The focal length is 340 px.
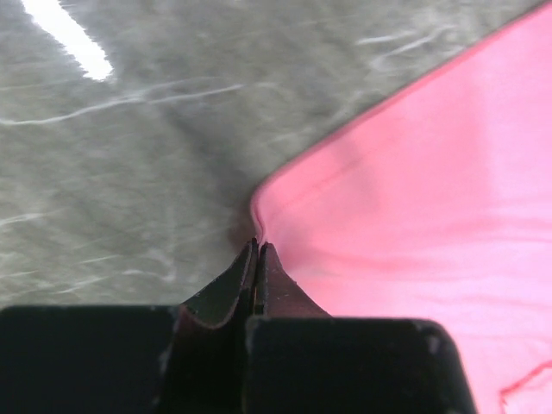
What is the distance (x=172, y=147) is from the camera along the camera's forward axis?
0.451 feet

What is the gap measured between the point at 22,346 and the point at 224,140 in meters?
0.12

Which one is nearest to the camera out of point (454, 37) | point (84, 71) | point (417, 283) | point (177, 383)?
point (177, 383)

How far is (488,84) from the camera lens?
0.16 metres

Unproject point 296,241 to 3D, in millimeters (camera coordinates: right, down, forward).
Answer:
(11, 17, 181)

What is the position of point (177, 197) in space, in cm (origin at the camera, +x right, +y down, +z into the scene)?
(-4.3, -0.5, 15.0)

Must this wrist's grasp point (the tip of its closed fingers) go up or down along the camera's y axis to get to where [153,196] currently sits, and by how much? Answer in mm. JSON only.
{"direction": "up", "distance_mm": 23}

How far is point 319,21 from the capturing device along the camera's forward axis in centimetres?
12.5

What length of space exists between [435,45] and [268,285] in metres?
0.12

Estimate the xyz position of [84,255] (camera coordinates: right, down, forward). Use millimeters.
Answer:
(-88, 21, 154)

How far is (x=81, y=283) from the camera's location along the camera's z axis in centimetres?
16.2

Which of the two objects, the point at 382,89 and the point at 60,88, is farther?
the point at 382,89

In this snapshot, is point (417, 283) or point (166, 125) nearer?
point (166, 125)

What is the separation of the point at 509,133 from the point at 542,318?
8.65 inches

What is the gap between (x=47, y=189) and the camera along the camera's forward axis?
0.13 metres

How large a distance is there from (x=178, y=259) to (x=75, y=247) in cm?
4.6

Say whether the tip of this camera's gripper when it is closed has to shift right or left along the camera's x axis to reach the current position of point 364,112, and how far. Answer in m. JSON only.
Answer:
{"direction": "right", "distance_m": 0.046}

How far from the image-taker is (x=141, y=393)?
0.096 ft

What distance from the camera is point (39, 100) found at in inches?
4.59

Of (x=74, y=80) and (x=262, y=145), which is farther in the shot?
(x=262, y=145)

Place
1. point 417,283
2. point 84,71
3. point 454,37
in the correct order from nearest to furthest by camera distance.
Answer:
point 84,71 → point 454,37 → point 417,283

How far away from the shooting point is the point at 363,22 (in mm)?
129

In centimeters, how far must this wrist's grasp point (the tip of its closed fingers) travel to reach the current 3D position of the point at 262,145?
4.5

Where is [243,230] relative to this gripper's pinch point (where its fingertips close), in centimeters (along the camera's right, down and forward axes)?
(-1.0, -0.7, 1.9)

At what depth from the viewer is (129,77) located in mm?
120

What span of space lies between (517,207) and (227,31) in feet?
0.65
